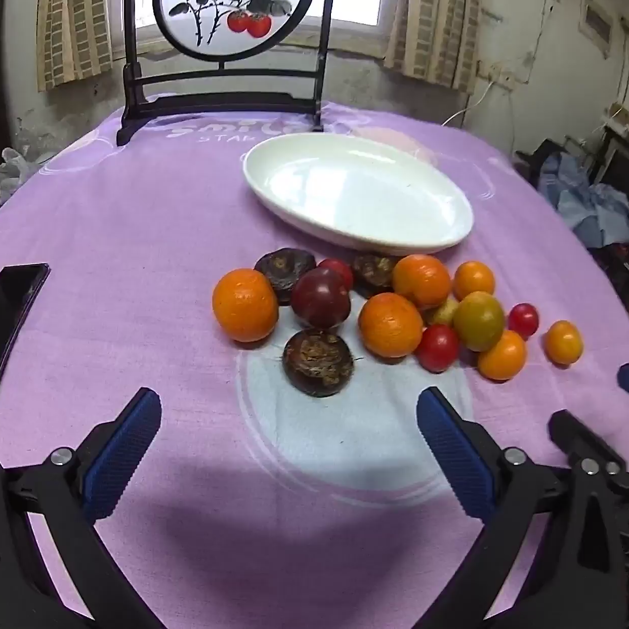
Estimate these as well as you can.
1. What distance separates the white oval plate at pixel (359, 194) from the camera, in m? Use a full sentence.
The camera is separated from the white oval plate at pixel (359, 194) by 0.323 m.
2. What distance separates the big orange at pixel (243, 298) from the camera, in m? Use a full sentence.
The camera is separated from the big orange at pixel (243, 298) by 0.180 m.
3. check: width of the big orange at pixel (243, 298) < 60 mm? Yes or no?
Yes.
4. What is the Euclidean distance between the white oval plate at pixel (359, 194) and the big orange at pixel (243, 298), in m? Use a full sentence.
The distance of the white oval plate at pixel (359, 194) from the big orange at pixel (243, 298) is about 0.214 m.
